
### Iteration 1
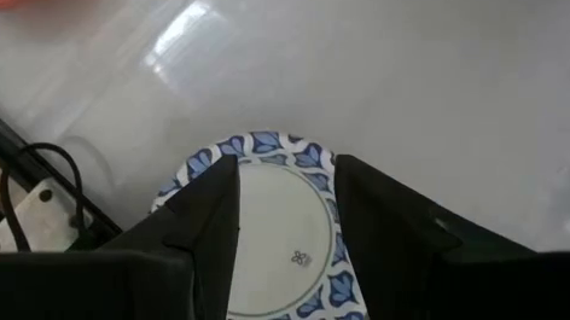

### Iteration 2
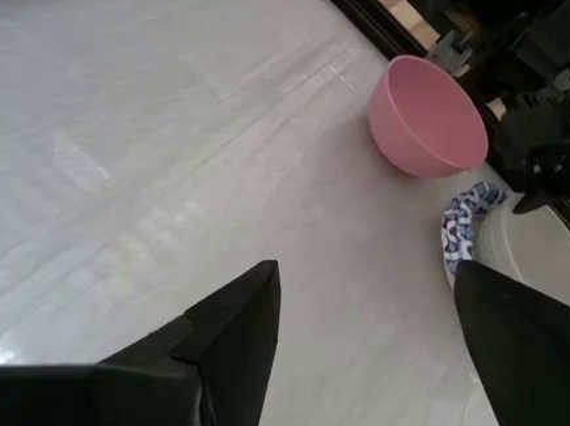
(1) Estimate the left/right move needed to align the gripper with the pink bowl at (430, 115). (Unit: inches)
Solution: 4.4 to the right

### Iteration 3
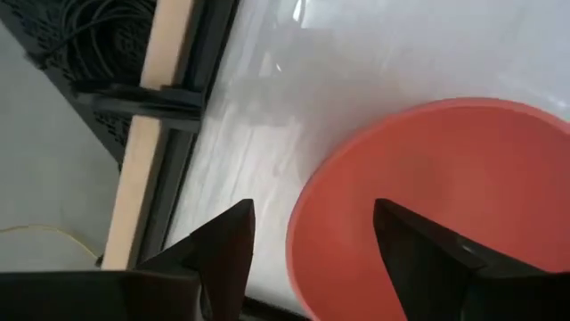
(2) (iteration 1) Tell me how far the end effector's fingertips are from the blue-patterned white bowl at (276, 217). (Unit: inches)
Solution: 9.2
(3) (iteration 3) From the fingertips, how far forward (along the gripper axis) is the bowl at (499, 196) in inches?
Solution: 2.5
